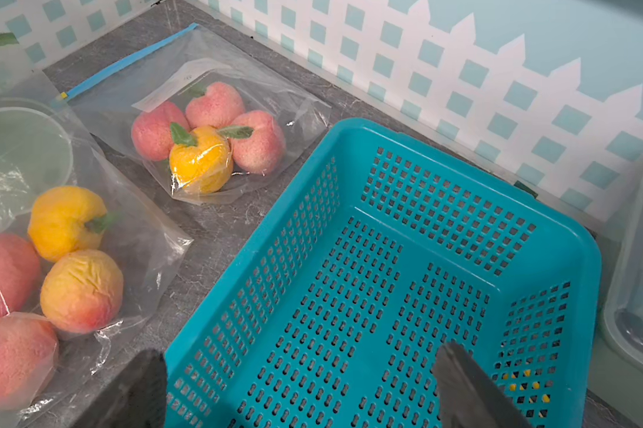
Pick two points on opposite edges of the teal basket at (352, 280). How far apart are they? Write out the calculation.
Actual size ≈ 30.1 cm
Edge pixels: (194, 313), (589, 357)
Size in the image = √((589 − 194)² + (357 − 313)²) = 397 px
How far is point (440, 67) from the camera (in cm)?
54.4
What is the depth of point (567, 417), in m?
0.27
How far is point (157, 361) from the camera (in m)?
0.09
